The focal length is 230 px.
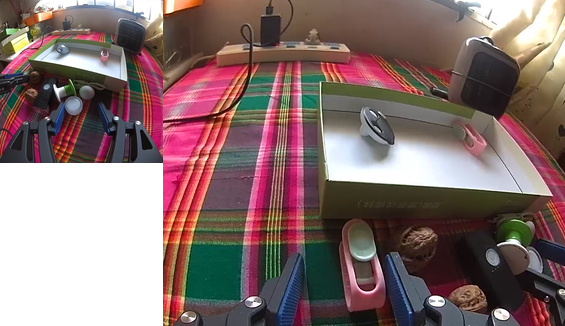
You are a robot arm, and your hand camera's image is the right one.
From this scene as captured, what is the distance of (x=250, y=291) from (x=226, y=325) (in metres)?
0.053

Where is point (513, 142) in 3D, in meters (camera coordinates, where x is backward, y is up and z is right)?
(-0.245, 0.034, 0.192)

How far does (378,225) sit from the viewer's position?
0.148m

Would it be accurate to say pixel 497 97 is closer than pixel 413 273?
No

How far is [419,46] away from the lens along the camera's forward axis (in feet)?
1.819

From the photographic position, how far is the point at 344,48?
0.412 metres

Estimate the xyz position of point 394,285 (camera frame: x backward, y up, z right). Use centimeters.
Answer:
(-8.8, -5.3, 1.4)

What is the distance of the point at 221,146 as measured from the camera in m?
0.174

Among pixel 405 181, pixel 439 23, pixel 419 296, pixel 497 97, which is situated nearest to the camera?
pixel 419 296

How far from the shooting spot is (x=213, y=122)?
0.197m

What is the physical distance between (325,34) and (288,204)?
50.7 cm

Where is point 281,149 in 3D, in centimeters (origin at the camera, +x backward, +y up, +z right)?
(-18.4, 1.3, -7.0)

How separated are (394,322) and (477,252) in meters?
0.069

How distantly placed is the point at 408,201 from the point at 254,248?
10.0cm

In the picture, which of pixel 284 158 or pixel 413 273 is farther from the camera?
pixel 284 158

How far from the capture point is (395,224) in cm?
15.2

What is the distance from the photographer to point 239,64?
0.346 m

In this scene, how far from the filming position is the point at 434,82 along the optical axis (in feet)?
1.501

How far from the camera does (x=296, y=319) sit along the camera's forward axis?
0.301 ft

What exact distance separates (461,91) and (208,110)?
35.6cm

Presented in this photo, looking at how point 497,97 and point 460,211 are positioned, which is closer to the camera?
point 460,211

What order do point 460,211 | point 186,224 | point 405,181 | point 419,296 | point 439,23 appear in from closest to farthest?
point 419,296 < point 186,224 < point 460,211 < point 405,181 < point 439,23

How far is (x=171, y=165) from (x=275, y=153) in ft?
0.323
